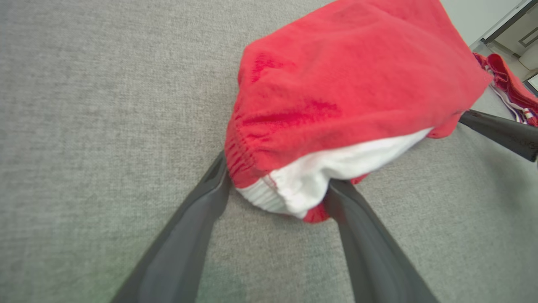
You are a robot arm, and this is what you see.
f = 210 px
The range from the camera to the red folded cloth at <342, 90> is three inches.
